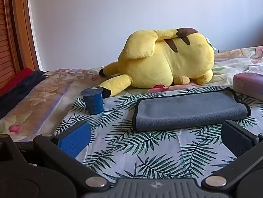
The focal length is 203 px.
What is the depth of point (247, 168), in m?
0.07
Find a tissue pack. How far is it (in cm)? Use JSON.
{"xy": [259, 86], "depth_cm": 54.4}
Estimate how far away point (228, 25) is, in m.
1.75
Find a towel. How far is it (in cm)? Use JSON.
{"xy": [189, 110], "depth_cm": 52.6}
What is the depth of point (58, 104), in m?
0.66
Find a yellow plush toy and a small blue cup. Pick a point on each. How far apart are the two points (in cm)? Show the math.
Yellow plush toy: pixel (166, 60), depth ≈ 77.0 cm
Small blue cup: pixel (92, 100), depth ≈ 55.4 cm
Gap across the image ≈ 25.2 cm
Depth gap = 77.0 − 55.4 = 21.6 cm
Total distance = √(gap across the image² + depth gap²) = √(25.2² + 21.6²) = 33.2 cm
